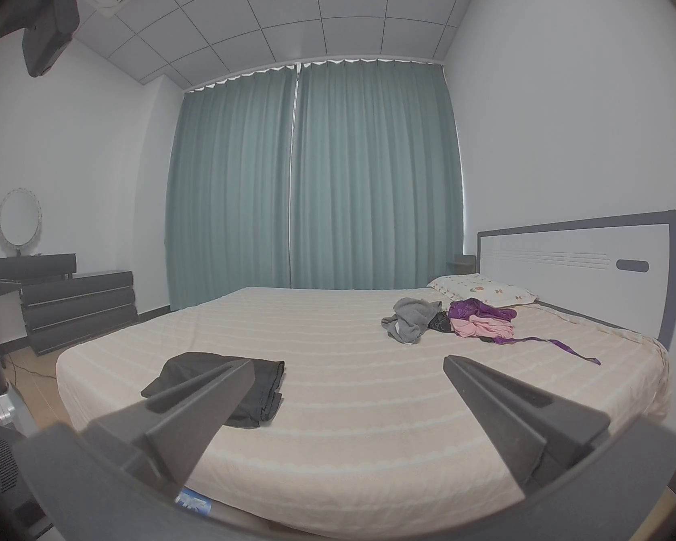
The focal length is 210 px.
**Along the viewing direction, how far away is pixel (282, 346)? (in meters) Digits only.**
0.66

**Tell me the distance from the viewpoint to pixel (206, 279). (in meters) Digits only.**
2.09

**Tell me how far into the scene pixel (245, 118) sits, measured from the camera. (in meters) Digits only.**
1.84

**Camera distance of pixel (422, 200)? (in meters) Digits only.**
1.80

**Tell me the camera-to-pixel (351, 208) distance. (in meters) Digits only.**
1.86

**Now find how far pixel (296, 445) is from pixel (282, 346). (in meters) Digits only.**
0.39

